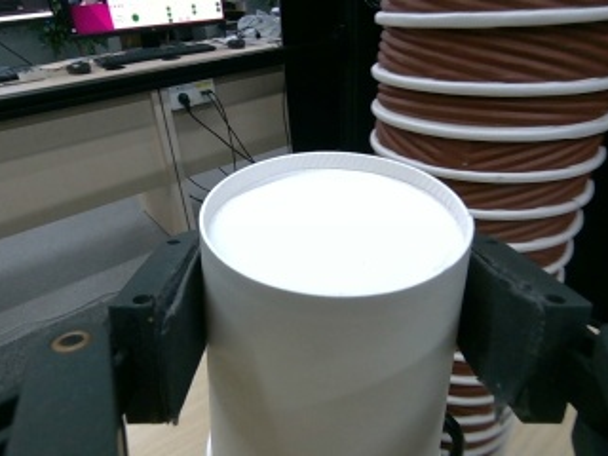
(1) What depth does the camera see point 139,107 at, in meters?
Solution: 1.352
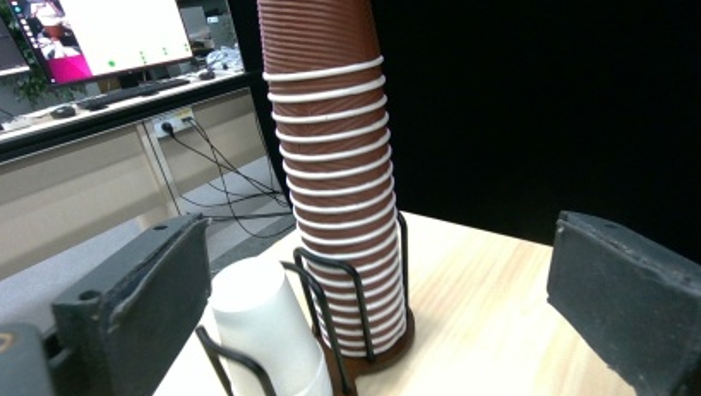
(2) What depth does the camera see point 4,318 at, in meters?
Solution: 1.508
